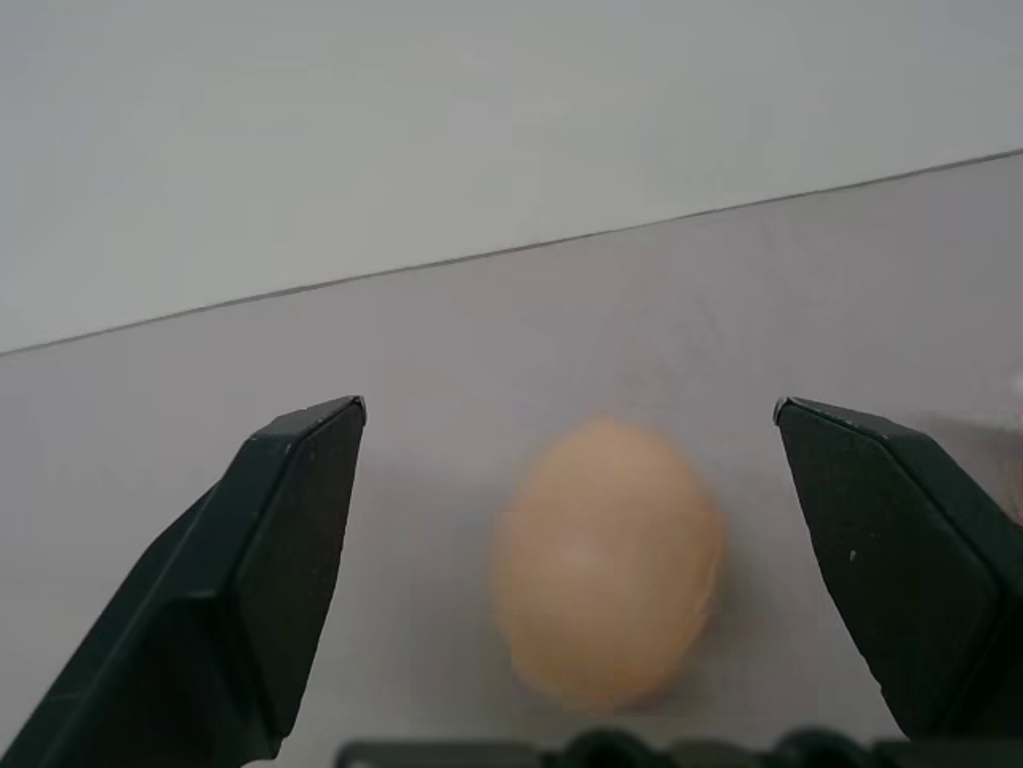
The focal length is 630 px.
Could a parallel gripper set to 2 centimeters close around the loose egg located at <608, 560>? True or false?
False.
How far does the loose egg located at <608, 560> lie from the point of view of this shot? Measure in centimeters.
~9.9 centimeters.
